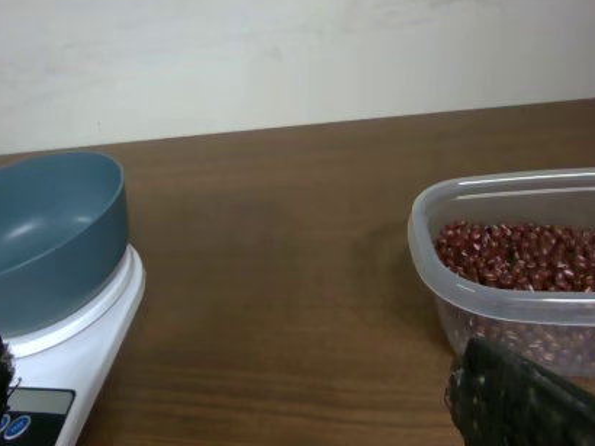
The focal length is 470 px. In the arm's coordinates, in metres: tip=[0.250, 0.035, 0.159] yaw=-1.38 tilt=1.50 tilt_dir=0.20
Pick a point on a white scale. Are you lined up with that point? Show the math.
White scale: pixel (64, 353)
Spot straight below the gripper: below the image
Error right in the image: about -0.144 m
Error up in the image: about 0.151 m
Image right, in the arm's axes = (cos(yaw), sin(yaw)) = (cos(-1.38), sin(-1.38)) = (0.190, -0.982)
Image up, in the arm's axes = (-sin(yaw), cos(yaw)) = (0.982, 0.190)
Move = error right * image right + error up * image up = -0.144 * (0.190, -0.982) + 0.151 * (0.982, 0.190) = (0.121, 0.170) m
Goal = tip + move = (0.250, 0.035) + (0.121, 0.170) = (0.371, 0.205) m
Distance to move = sqrt(0.121^2 + 0.170^2) = 0.209 m
Lined up (within 0.02 m)? 0.209 >= 0.02, so no
